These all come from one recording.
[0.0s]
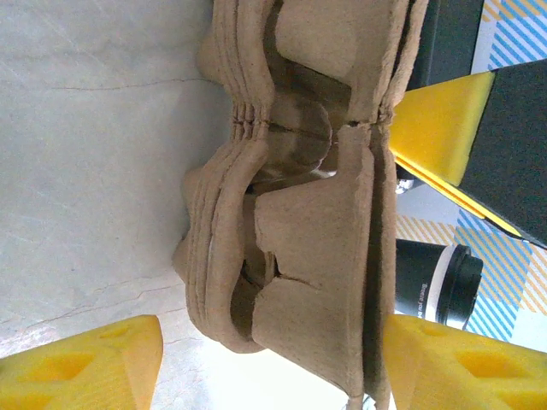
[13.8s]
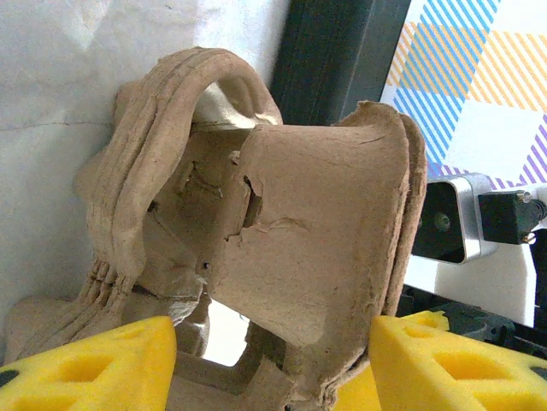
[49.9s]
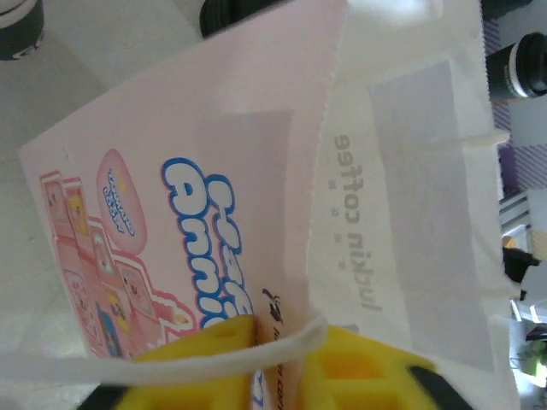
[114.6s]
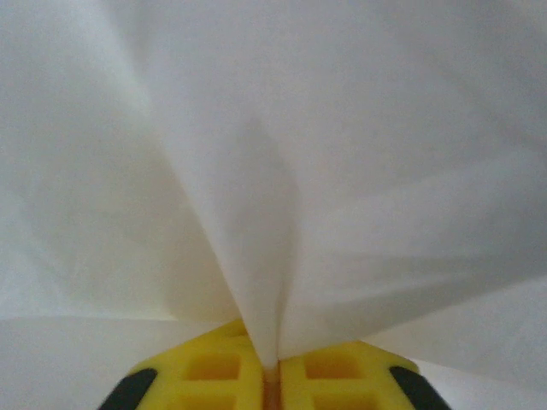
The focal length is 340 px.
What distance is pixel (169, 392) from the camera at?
approximately 5.6 cm
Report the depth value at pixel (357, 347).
approximately 7.0 cm
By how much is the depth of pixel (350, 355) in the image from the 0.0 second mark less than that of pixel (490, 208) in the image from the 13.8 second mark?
5.3 cm
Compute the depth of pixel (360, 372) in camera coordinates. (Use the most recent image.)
approximately 6.4 cm
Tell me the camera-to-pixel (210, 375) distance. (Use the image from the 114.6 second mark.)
approximately 7.0 cm
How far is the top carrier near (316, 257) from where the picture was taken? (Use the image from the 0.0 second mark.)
approximately 11.2 cm
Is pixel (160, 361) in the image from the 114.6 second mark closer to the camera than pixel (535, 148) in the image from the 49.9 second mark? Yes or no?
yes
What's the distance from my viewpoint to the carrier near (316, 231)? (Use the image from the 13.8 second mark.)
approximately 10.4 cm
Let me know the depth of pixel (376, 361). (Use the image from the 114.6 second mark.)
approximately 6.5 cm
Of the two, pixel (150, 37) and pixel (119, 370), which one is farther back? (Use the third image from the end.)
pixel (150, 37)
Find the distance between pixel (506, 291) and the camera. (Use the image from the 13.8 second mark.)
approximately 15.8 cm
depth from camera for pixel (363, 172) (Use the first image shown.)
approximately 10.1 cm
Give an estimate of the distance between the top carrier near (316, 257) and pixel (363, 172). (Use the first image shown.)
approximately 3.2 cm
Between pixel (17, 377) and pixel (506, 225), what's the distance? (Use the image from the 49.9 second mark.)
approximately 78.1 cm
